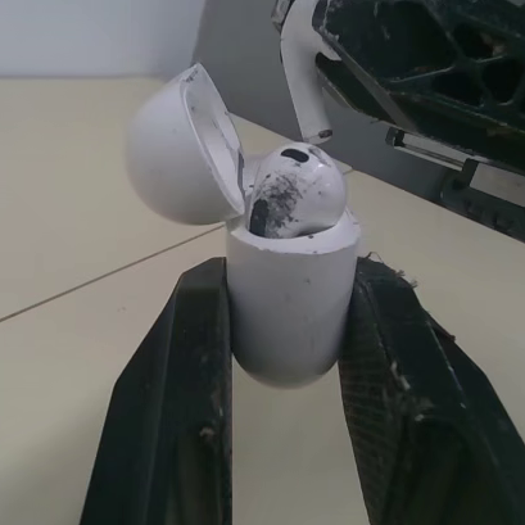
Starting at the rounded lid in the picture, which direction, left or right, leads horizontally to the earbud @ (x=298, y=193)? Right.
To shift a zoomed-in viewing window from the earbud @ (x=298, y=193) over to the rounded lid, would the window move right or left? Left.
